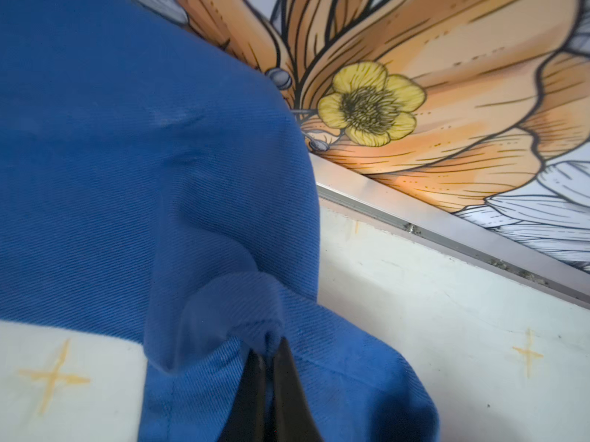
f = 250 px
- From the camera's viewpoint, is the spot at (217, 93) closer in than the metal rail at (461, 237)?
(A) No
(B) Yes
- B
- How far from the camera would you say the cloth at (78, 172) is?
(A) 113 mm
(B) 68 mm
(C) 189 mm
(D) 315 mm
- A
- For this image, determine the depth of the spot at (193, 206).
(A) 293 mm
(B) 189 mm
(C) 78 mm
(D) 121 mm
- D
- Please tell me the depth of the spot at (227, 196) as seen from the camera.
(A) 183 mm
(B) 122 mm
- B
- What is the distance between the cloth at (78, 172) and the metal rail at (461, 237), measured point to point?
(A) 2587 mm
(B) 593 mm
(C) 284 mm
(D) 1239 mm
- C
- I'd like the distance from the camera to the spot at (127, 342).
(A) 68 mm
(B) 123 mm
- B
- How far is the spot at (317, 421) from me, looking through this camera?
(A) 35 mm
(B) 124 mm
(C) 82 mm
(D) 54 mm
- B
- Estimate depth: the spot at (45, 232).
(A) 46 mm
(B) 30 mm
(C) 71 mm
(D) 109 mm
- D
